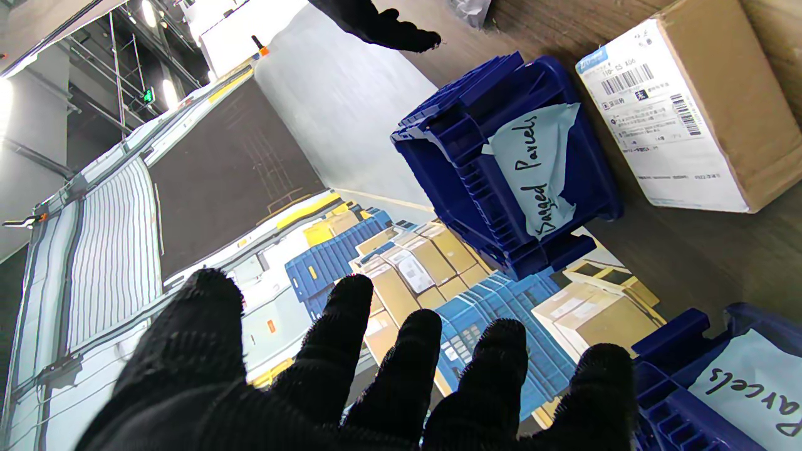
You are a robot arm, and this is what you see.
Camera-wise, the white label located at (630,74) or the small cardboard box located at (605,321), which is closer? Tell me briefly. Looks like the white label.
Whats the length of the white label located at (630,74)
Answer in inches. Tell me briefly. Around 4.9 inches long.
